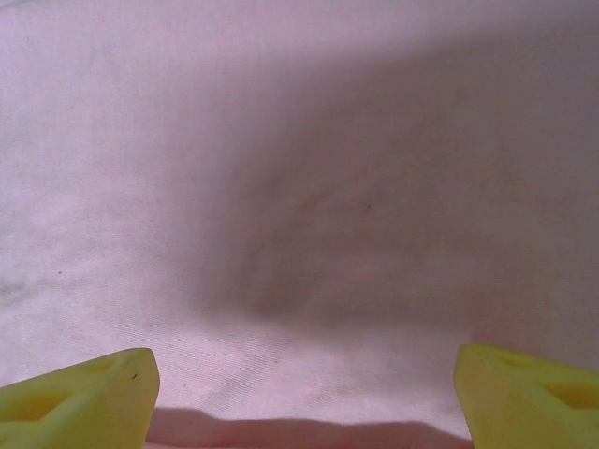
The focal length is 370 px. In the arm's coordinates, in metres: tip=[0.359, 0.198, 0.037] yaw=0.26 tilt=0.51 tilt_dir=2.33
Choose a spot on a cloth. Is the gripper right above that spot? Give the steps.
Cloth: at (302, 196)
Where the gripper would land: (324, 338)
Offset right in the picture ≈ -0.006 m
Offset up in the picture ≈ 0.044 m
Picture right, in the arm's axes = (cos(yaw), sin(yaw)) = (cos(0.26), sin(0.26)) = (0.966, 0.257)
Picture up, in the arm's axes = (-sin(yaw), cos(yaw)) = (-0.257, 0.966)
Move = offset right · picture right + offset up · picture up = -0.006 · (0.966, 0.257) + 0.044 · (-0.257, 0.966) = (-0.017, 0.041) m
New position = tip + move = (0.359, 0.198) + (-0.017, 0.041) = (0.342, 0.239) m
Distance to move = √((-0.017)² + 0.041²) = 0.044 m
Lined up (within 0.02 m)? 0.044 ≥ 0.02, so no
